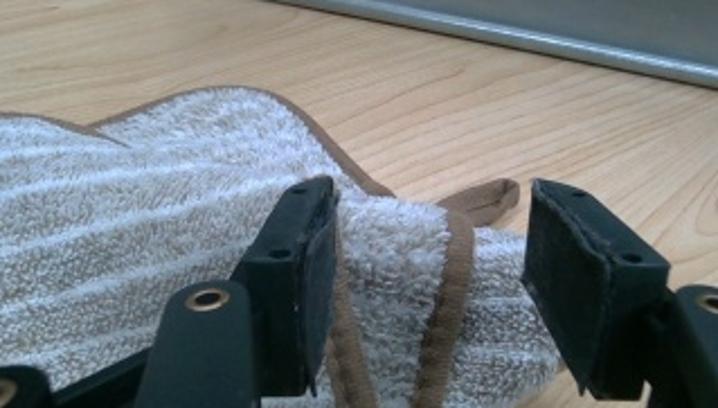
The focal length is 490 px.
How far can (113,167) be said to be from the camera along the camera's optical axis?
12.7 cm

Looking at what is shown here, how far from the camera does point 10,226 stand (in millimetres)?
119

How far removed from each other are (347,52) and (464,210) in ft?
0.387

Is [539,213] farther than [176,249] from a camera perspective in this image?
No

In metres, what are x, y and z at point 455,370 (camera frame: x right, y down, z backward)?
(0.024, 0.041, -0.121)

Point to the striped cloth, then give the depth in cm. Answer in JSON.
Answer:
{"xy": [77, 224], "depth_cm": 11.9}

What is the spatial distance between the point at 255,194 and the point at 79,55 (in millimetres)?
178

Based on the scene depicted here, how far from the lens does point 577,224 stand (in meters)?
0.084

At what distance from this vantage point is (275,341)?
73mm

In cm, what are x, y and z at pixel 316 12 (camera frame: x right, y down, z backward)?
(-2.5, -11.1, -28.3)

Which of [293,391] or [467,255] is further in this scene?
[467,255]

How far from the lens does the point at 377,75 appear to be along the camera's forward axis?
0.789ft

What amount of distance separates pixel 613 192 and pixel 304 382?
6.41 inches

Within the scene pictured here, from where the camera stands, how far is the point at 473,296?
4.81 inches

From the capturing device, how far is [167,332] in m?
0.062

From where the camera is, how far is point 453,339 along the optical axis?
0.395ft

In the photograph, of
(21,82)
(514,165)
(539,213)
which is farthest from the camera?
(21,82)

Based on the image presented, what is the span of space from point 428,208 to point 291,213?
0.175ft
